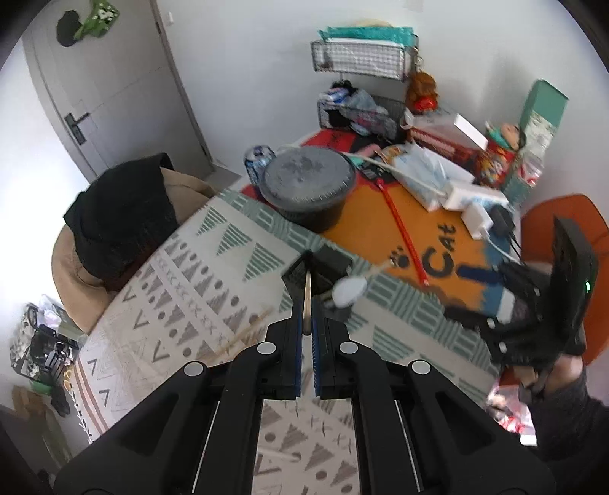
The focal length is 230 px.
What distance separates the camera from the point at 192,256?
1.422 feet

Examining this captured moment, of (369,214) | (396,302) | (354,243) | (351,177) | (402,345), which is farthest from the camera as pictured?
(369,214)

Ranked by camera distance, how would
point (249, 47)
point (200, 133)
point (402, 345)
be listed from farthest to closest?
point (200, 133), point (249, 47), point (402, 345)

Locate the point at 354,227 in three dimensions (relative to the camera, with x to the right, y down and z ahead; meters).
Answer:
(0.096, -0.031, 0.444)

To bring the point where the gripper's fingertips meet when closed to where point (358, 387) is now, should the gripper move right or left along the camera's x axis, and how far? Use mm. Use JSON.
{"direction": "right", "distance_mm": 16}

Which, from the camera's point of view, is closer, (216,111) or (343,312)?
(343,312)

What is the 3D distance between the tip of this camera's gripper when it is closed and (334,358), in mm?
56

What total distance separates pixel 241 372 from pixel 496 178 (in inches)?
24.62

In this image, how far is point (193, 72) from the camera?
3.360ft

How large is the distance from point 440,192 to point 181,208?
1.896 ft

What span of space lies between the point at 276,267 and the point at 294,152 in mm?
219

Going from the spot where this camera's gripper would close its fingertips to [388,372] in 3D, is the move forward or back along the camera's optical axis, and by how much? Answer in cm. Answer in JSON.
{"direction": "back", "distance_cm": 6.7}

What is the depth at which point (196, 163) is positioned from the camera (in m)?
1.66

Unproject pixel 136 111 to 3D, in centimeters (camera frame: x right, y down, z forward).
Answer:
(-107.6, -84.8, 102.7)

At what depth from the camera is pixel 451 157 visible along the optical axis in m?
0.49

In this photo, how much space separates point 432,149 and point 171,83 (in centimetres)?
161.4

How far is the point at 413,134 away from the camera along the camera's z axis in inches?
20.41

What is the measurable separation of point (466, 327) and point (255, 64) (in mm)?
1114

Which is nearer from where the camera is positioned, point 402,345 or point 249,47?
point 402,345

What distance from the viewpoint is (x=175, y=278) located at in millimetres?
407

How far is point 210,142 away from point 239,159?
12.97 inches

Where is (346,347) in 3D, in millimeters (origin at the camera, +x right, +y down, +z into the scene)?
(15, 37, 78)

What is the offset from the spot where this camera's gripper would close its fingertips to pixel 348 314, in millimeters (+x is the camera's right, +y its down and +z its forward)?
(63, 66, 190)

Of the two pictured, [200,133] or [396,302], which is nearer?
[396,302]

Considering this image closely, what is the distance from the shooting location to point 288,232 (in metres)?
0.42

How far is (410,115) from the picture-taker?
510 mm

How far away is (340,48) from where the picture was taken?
432mm
